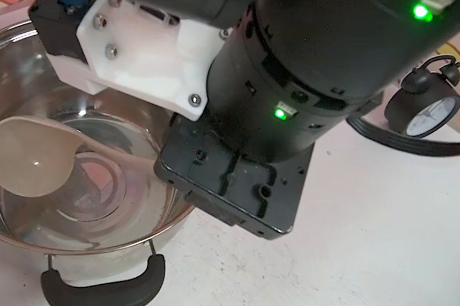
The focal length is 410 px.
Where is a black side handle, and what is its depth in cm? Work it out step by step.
Pixel: (104, 300)
Edges: (43, 293), (164, 274)
Apparent size = sqrt((164 - 43)^2 + (293 - 274)^2) = 122 px
True size ≈ 8.2 cm
Distance from the camera = focal length * true size / apparent size = 410 * 8.2 / 122 = 27.6 cm
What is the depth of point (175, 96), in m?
0.18
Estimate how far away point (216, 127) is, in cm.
18.5
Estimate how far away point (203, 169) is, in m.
0.18
